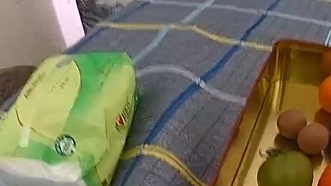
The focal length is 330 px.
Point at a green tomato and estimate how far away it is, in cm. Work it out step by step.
Position in the image: (285, 178)
Edge pixels: (256, 176), (312, 182)
Span in the image = √((312 - 256)² + (182 - 176)²) = 56 px
Real span ≈ 3.7 cm
Distance = focal length · real span / span in the image = 330 · 3.7 / 56 = 21.8 cm
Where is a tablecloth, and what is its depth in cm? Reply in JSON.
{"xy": [159, 66], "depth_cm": 34.3}
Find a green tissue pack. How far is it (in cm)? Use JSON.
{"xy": [63, 128], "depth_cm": 22.1}
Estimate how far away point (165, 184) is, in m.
0.22
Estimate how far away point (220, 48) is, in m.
0.39
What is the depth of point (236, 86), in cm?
33.3
